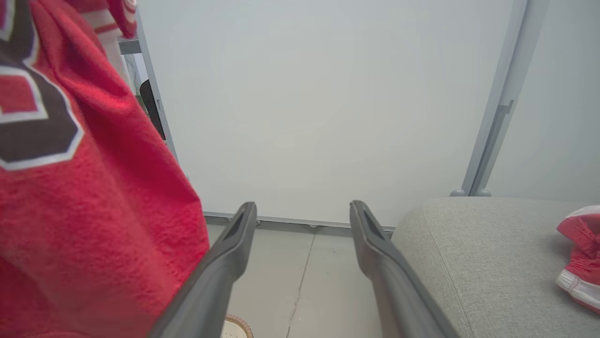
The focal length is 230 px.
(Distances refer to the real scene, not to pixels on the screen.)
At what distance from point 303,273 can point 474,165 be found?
58.6 cm

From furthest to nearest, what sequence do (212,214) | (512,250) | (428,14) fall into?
1. (212,214)
2. (428,14)
3. (512,250)

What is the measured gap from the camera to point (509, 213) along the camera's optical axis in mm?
357

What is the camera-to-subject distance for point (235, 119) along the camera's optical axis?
70.0cm

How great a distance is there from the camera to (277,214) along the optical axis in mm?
841

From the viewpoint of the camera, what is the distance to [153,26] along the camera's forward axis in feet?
2.007

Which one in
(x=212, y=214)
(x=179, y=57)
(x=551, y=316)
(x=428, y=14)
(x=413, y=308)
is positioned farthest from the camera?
(x=212, y=214)

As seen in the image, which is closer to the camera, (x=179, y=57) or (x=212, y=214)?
(x=179, y=57)

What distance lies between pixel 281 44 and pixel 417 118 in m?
0.406

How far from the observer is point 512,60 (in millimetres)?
517

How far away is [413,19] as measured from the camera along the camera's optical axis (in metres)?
0.515

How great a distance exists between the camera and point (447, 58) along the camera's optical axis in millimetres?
539

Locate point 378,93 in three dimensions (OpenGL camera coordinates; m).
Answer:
(0.209, 0.196, -0.600)

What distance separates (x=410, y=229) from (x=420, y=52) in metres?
0.418

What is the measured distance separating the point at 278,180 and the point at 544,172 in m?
0.767

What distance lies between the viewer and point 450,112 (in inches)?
23.23

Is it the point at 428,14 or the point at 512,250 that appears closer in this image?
the point at 512,250

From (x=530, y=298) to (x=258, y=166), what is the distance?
66.9 cm

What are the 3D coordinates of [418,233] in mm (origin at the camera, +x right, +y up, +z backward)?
(205, -111, -390)

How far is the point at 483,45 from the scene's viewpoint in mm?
515

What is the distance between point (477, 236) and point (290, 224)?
679mm

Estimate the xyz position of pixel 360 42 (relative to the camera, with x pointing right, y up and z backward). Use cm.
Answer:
(15.1, 30.6, -55.3)
